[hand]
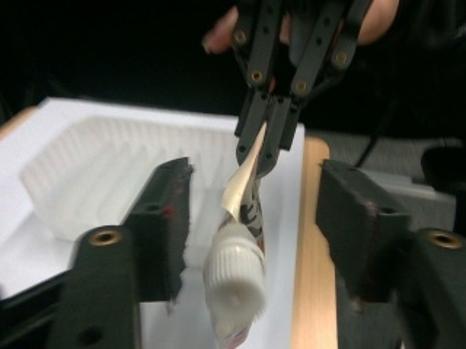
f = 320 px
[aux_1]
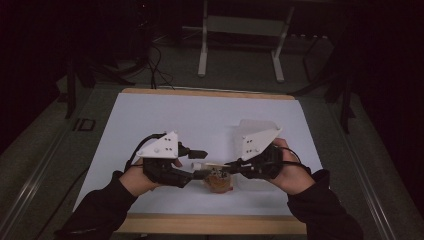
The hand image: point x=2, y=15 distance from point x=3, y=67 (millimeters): 195
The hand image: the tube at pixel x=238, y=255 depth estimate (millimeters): 95
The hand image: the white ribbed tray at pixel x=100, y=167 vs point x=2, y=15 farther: point x=2, y=15
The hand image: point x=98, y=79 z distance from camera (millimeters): 1249
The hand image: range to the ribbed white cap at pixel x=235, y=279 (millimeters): 89
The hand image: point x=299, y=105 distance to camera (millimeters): 156
